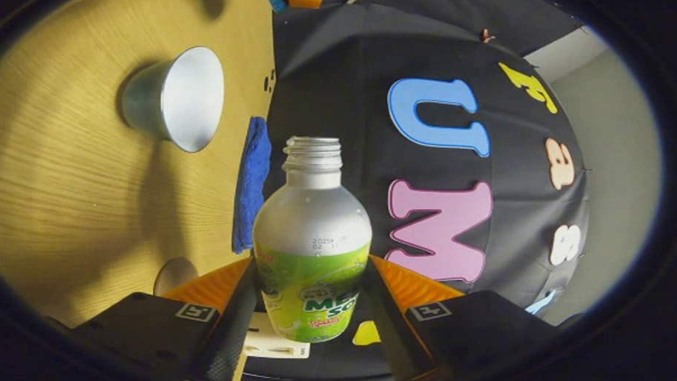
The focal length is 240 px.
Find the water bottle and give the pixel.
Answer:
(313,237)

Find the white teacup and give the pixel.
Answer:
(176, 98)

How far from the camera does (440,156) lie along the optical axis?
2.158 ft

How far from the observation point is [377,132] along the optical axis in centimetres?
64.9

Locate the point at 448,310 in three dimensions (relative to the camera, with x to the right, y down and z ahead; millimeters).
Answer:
(45, 52, 77)

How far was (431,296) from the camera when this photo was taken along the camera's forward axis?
0.313 feet

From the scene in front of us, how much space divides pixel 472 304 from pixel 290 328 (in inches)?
4.09

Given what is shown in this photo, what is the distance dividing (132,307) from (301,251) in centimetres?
8.0

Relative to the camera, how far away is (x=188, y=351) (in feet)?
0.14

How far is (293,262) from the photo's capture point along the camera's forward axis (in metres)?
0.10

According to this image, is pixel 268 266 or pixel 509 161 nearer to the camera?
pixel 268 266

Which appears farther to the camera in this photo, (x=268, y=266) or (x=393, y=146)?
(x=393, y=146)

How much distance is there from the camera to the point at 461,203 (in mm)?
635

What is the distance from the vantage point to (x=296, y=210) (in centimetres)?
10.9

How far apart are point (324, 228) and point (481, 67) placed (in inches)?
36.94

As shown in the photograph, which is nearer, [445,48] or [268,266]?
[268,266]

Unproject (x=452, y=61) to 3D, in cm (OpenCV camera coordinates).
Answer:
(42.4, -51.0, 67.6)

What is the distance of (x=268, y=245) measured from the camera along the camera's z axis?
10.8cm

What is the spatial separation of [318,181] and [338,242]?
3.3 cm
